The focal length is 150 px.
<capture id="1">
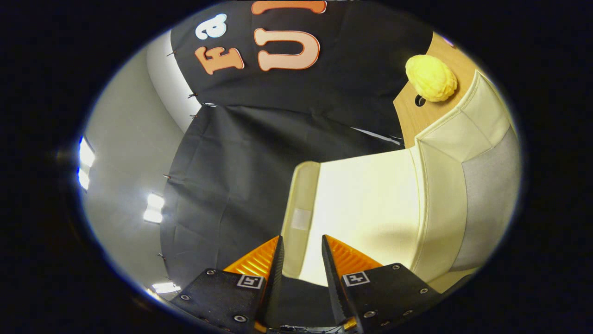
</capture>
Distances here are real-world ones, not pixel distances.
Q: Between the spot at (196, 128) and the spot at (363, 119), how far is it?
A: 129 cm
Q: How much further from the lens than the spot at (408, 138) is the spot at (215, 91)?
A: 43 cm
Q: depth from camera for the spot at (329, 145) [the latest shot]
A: 87 cm
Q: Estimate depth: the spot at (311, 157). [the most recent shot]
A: 90 cm
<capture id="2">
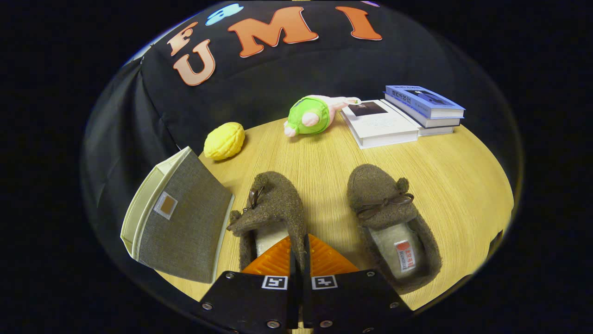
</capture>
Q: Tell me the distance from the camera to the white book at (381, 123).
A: 33 cm
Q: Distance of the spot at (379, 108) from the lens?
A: 39 cm
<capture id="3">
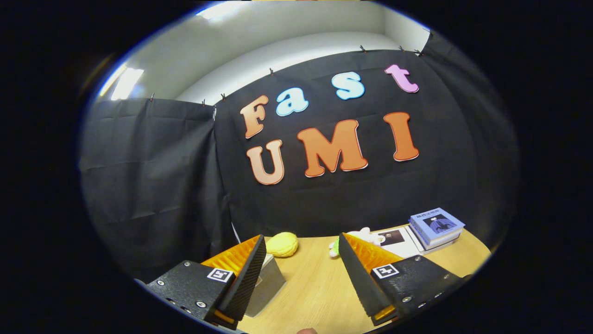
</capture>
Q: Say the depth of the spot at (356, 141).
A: 78 cm
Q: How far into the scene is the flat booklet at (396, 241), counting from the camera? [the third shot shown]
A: 46 cm
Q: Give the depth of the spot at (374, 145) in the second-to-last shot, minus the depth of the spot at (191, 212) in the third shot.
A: -51 cm
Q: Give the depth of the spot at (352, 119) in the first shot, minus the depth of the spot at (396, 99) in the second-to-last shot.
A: 53 cm
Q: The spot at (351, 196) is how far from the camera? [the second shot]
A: 19 cm
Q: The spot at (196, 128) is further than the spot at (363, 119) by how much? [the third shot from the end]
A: 16 cm
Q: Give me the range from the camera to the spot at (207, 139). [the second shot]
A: 45 cm
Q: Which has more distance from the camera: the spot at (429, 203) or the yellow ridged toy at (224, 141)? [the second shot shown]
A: the yellow ridged toy at (224, 141)
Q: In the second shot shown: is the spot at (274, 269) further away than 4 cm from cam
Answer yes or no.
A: yes
